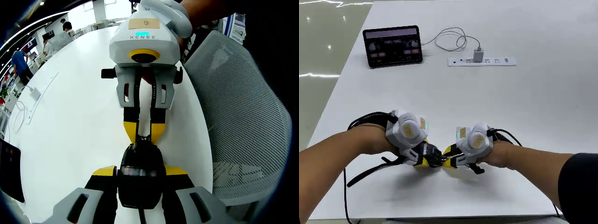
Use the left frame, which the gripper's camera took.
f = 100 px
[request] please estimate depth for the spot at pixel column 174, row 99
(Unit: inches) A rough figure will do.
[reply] 9 inches
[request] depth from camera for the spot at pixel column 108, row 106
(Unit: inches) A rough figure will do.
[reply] 8 inches
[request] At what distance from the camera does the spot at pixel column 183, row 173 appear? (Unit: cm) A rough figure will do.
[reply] 8 centimeters
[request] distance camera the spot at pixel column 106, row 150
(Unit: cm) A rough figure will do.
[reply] 17 centimeters
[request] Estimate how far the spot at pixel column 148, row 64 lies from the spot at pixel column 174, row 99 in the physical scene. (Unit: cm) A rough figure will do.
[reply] 13 centimeters
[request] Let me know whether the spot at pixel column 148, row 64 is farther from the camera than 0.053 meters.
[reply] yes
